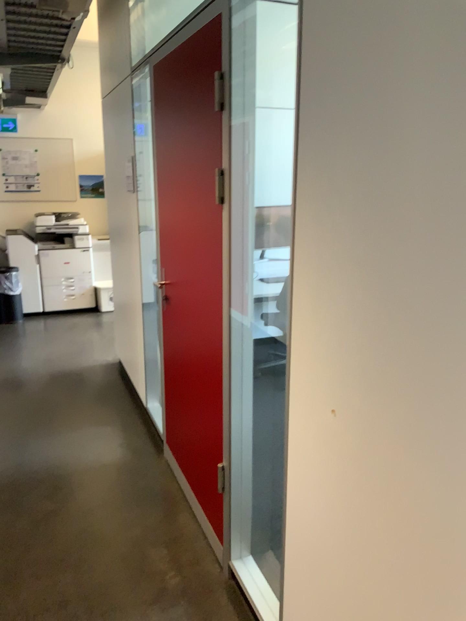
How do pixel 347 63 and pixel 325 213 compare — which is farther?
pixel 325 213

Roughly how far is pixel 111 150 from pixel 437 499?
292 cm

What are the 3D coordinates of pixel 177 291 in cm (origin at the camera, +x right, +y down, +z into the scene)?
(-26, -6, 250)

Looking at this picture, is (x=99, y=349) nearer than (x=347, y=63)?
No

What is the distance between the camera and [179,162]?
2285 millimetres

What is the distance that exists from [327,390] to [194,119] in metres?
1.33

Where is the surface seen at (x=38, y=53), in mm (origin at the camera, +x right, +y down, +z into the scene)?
(-1215, -1575, 3260)

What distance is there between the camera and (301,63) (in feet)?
4.10

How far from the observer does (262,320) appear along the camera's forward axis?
78.6 inches

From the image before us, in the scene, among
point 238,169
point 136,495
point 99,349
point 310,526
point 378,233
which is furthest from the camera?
point 99,349

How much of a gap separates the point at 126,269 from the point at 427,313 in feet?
9.21

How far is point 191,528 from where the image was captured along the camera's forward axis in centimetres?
238

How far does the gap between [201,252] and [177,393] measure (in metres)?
0.91

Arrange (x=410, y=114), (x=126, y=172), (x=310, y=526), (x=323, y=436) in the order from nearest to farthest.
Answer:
1. (x=410, y=114)
2. (x=323, y=436)
3. (x=310, y=526)
4. (x=126, y=172)

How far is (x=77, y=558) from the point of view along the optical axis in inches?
86.6

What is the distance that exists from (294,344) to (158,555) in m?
1.36

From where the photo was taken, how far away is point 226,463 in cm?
203

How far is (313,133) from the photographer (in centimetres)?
123

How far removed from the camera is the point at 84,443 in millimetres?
3105

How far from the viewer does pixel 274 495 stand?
265cm

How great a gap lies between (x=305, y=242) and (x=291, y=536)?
83 cm

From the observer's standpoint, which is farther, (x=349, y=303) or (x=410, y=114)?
(x=349, y=303)

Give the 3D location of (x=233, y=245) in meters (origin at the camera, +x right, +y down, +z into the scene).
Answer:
(0.00, -0.21, 1.81)
